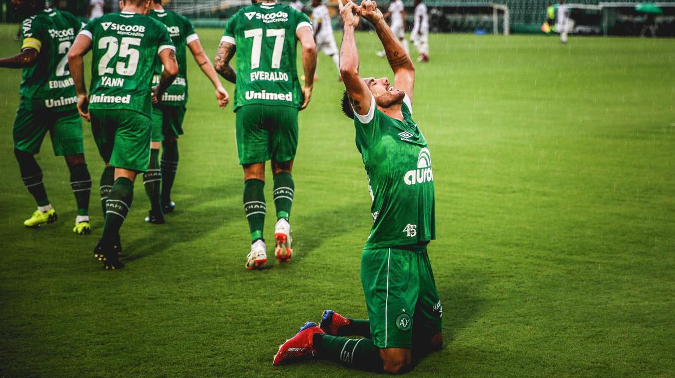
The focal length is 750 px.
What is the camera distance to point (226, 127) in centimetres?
1432

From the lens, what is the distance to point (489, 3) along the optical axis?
47857 millimetres

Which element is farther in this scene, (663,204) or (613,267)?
(663,204)

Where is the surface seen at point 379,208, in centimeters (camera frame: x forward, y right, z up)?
(434, 24, -11)

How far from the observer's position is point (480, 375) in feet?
13.7

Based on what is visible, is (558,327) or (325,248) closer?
(558,327)

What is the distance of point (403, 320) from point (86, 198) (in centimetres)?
430

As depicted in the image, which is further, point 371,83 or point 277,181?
point 277,181

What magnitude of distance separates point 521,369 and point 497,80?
17.3 m

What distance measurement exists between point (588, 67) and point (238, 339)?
21087mm

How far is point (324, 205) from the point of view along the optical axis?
331 inches

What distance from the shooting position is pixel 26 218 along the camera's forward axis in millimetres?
7781

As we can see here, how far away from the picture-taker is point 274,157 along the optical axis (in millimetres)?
6477

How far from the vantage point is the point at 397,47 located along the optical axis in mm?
4903

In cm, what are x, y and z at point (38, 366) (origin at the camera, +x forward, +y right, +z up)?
(423, -169, -100)

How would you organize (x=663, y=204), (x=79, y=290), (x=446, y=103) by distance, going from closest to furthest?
(x=79, y=290) → (x=663, y=204) → (x=446, y=103)

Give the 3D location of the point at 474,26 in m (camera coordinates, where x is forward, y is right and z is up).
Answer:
(46.80, 8.59, 10.23)

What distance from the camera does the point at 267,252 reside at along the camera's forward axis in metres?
6.67

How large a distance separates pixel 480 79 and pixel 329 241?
14.8 meters

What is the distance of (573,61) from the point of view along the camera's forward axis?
2537 centimetres

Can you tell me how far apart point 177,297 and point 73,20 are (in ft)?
11.1

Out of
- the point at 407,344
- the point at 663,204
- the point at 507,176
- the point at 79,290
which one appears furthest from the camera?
the point at 507,176

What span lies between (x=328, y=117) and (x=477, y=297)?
10291mm
